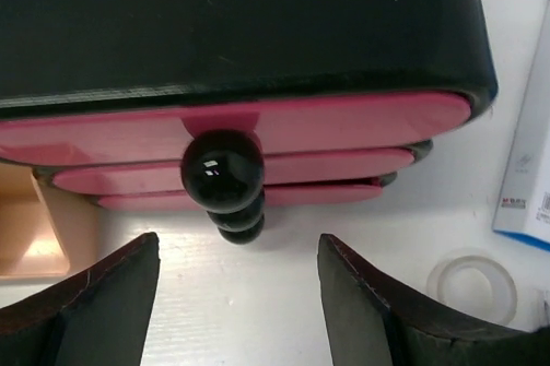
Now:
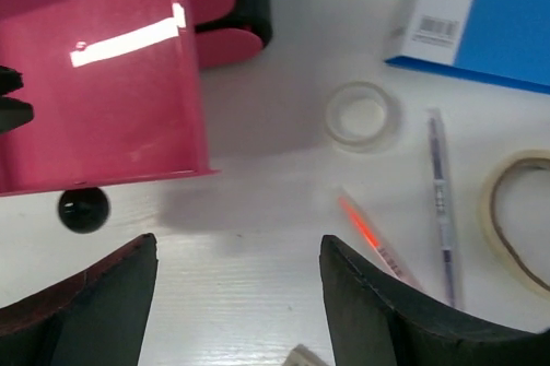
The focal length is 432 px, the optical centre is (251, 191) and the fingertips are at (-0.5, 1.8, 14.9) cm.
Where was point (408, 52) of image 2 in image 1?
[532, 232]
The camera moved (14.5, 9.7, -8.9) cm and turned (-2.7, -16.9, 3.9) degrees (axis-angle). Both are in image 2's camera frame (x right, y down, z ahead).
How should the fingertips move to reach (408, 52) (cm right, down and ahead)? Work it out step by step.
Match in image 1: (532, 232)
Lens distortion: small
With the camera's turn undone = (532, 232) rotated by (2.7, 16.9, -3.9) degrees = (766, 191)
Disparity in x = 766 − 408 = 358 px
Pixels from centre = 766 − 251 = 515 px
Depth = (focal length × move right − pixels from centre × move ahead) ÷ disparity = (432 × 14.5 − 515 × (-8.9)) ÷ 358 = (6264 − (-4583.5)) ÷ 358 = 10847.5 ÷ 358 = 30.3 cm
Right of the camera ≈ 11.1 cm
Down from the camera ≈ -9.8 cm
From the fingertips = (right, down, depth) − fingertips = (11.1, -9.8, 30.3) − (-0.5, 1.8, 14.9) = (11.6, -11.6, 15.4) cm
Would closing now pinch that exact spot? no
